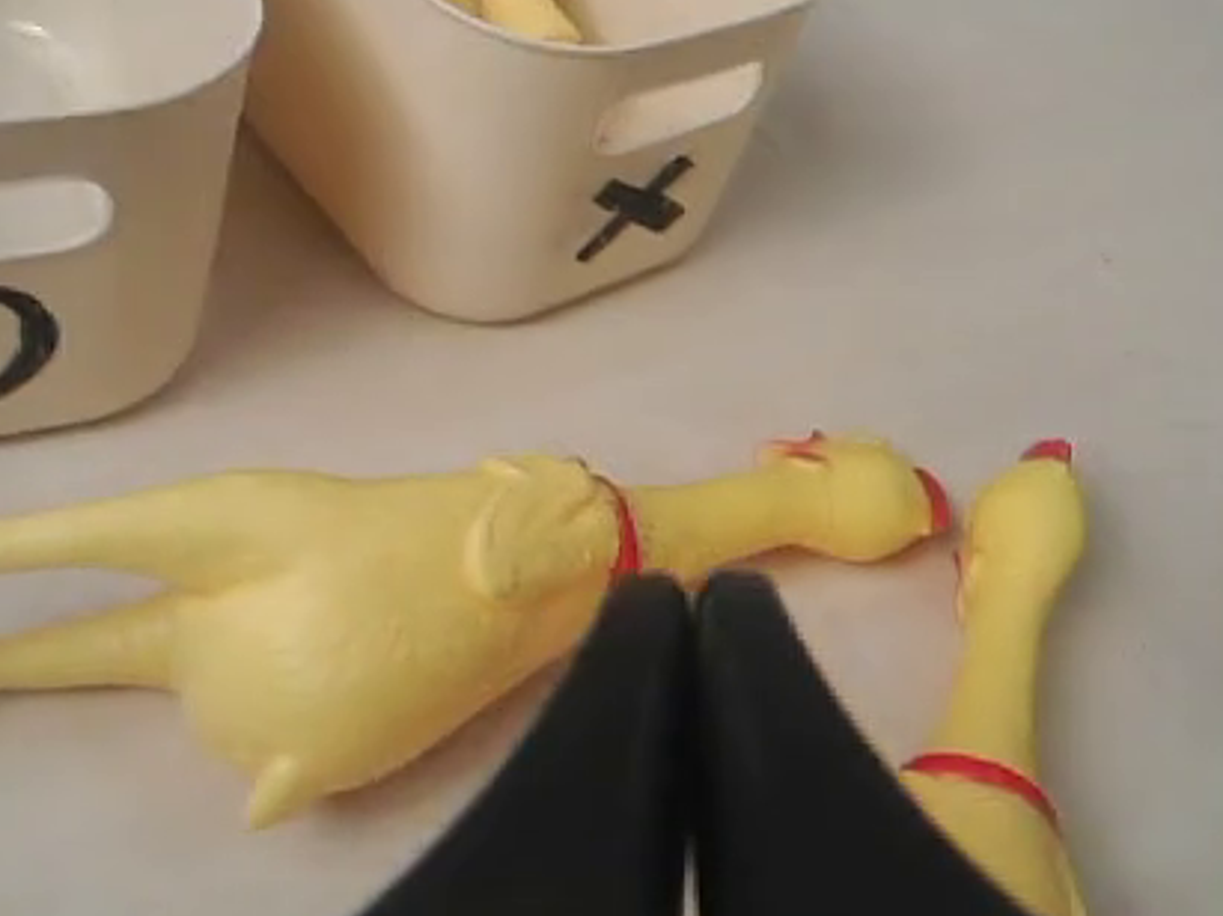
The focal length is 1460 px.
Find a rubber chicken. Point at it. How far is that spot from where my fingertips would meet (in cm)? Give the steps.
Where the fingertips would meet: at (701, 676), depth ~ 12.0 cm
Rubber chicken: at (337, 620), depth ~ 36.7 cm
Ahead = object depth - fingertip depth = 36.7 - 12.0 = 24.7 cm
Right of the fingertips ~ -8.7 cm
Down from the fingertips ~ 5.1 cm
Straight-line distance = sqrt(ahead**2 + right**2 + down**2) = sqrt(24.7**2 + (-8.7)**2 + 5.1**2) = 26.7 cm
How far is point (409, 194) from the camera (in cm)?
51.0
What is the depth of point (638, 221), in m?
0.55
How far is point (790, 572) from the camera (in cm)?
51.2
